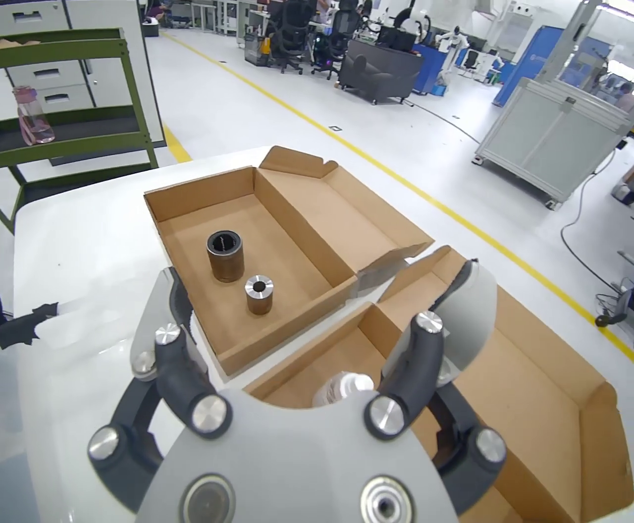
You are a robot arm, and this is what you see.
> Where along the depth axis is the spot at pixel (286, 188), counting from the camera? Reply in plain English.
About 0.459 m.
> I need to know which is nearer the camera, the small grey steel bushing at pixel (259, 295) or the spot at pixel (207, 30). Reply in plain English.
The nearer one is the small grey steel bushing at pixel (259, 295).
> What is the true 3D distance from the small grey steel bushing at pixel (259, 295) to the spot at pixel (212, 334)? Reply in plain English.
Looks like 0.087 m.
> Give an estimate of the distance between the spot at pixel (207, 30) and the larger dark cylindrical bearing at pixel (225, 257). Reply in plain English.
Best guess: 6.088 m.
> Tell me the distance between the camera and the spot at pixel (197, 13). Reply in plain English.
Roughly 3.852 m from the viewpoint.
